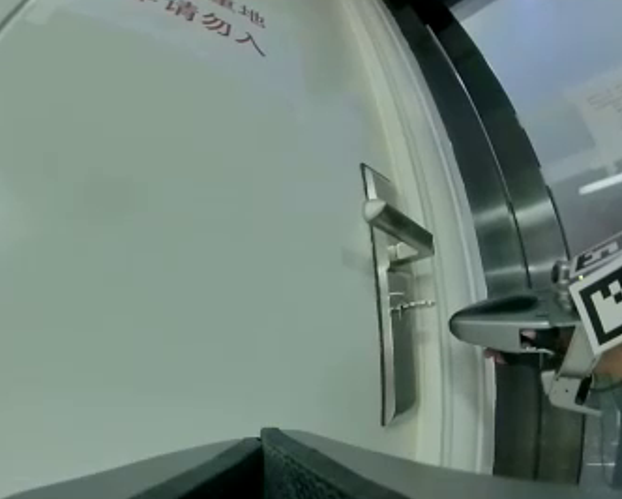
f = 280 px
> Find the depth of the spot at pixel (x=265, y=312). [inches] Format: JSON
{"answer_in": 8.6}
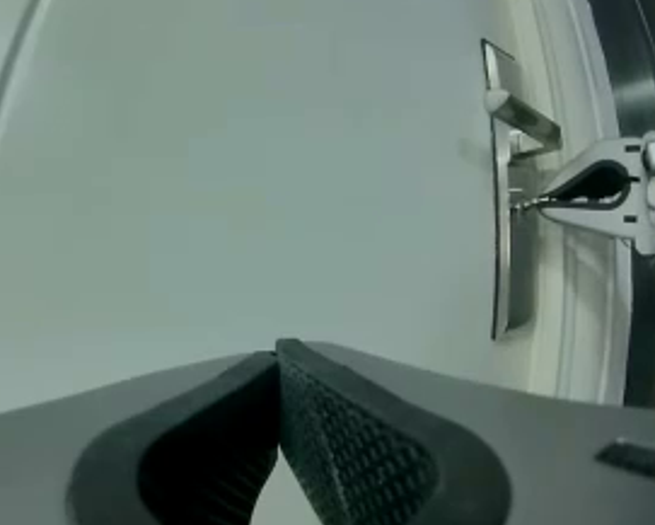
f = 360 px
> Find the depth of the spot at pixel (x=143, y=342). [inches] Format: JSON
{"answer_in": 7.7}
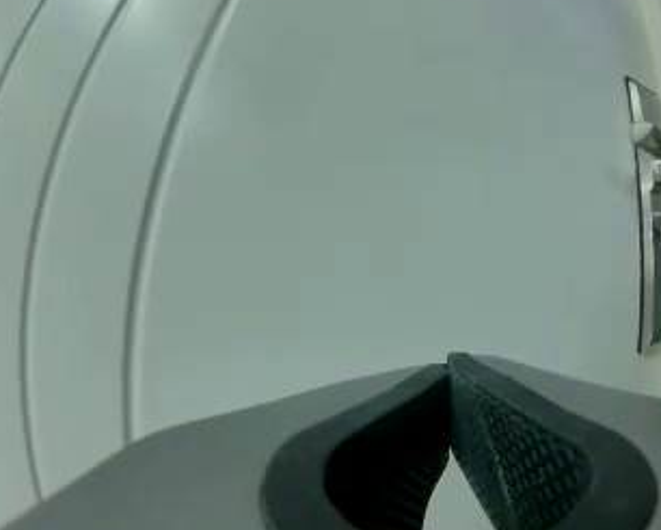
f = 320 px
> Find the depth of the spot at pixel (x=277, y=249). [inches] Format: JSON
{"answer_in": 8.1}
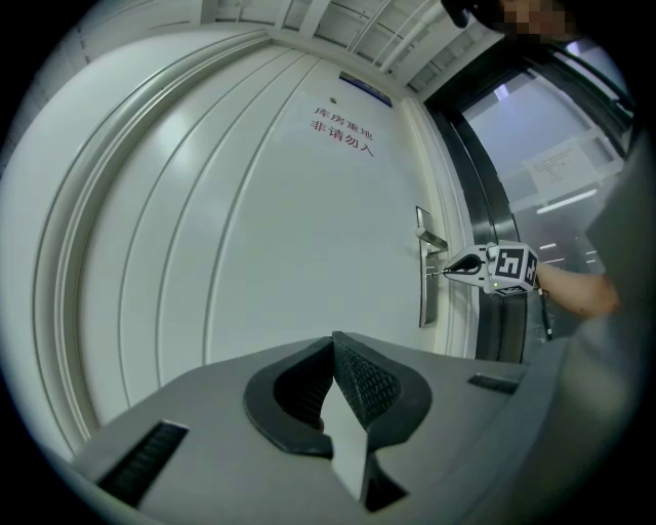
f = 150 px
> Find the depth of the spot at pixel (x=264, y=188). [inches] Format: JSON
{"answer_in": 9.4}
